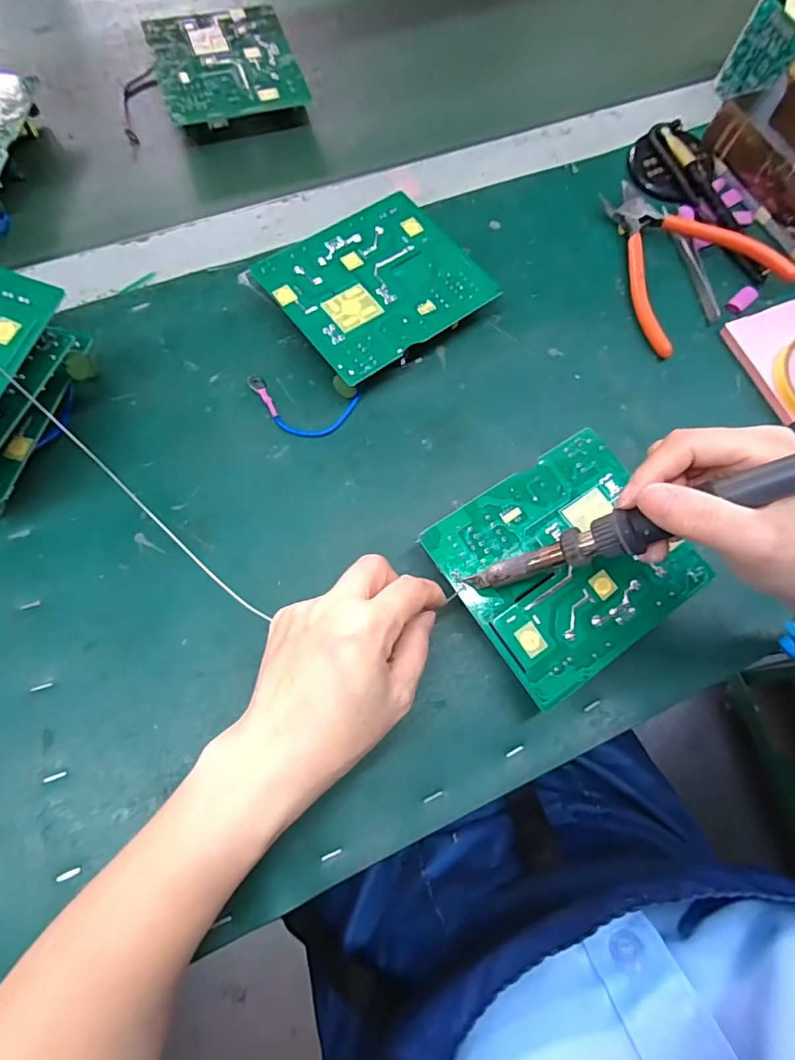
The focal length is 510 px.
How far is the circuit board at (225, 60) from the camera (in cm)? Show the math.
Opposite edges: (155, 81), (291, 47)
Actual size ≈ 11.9 cm
Size in the image = √((291 − 155)² + (81 − 47)²) = 140 px
Depth = focal length × actual size ÷ size in the image = 510 × 11.9 ÷ 140 = 43.4 cm
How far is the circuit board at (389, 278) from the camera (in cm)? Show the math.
Opposite edges: (298, 329), (448, 235)
Actual size ≈ 12.4 cm
Size in the image = √((448 − 298)² + (329 − 235)²) = 177 px
Depth = focal length × actual size ÷ size in the image = 510 × 12.4 ÷ 177 = 35.7 cm
